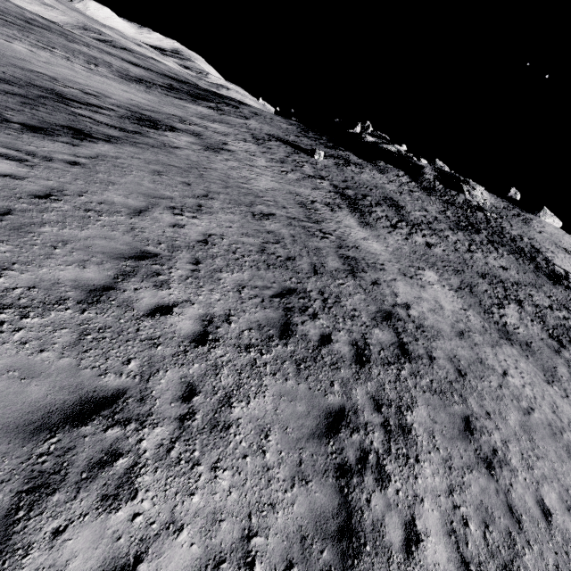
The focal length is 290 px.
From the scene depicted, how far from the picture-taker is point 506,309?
17734mm

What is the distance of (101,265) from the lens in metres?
6.17

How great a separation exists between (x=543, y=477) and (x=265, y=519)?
293 inches

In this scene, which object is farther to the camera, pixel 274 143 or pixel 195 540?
pixel 274 143

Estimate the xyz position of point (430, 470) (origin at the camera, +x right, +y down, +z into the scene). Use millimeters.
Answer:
(2860, 3653, 5633)

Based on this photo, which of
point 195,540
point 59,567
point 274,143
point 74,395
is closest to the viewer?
point 59,567

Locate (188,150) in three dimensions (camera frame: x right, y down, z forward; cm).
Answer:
(-581, -811, 1712)

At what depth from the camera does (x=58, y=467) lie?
323cm

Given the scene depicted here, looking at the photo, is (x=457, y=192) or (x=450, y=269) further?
(x=457, y=192)

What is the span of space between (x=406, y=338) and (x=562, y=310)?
20.3 m

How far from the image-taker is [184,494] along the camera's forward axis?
141 inches

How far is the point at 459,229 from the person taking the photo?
30.7 m

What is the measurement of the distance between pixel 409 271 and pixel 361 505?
45.9 ft

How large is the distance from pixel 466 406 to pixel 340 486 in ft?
17.4

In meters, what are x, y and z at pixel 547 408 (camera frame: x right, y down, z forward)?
(9.12, 4.27, 9.95)

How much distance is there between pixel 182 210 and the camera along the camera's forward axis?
10.2 m

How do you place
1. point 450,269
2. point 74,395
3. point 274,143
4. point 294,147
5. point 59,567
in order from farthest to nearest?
1. point 294,147
2. point 274,143
3. point 450,269
4. point 74,395
5. point 59,567

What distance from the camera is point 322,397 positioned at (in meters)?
5.95

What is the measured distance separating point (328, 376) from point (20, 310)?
5.84 m

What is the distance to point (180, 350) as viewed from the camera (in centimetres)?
534

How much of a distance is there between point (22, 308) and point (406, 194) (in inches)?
1523

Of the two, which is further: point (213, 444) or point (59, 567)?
point (213, 444)

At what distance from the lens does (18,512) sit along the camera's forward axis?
111 inches
